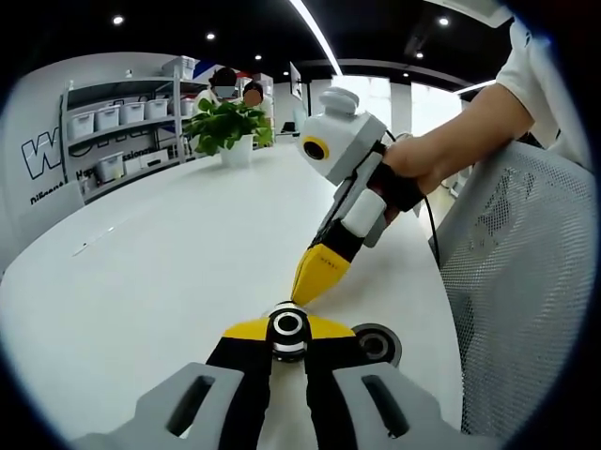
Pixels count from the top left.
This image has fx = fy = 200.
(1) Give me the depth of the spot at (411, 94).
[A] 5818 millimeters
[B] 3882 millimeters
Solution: [B] 3882 millimeters
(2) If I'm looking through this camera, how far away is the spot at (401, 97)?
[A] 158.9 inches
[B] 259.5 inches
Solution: [A] 158.9 inches
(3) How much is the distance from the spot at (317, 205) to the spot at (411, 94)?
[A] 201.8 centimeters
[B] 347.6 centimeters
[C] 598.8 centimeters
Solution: [C] 598.8 centimeters
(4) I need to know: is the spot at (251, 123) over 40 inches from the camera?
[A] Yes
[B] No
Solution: [B] No
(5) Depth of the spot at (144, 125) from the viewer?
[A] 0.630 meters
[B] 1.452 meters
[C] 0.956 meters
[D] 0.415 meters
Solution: [B] 1.452 meters
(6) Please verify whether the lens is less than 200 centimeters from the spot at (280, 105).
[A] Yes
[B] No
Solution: [B] No
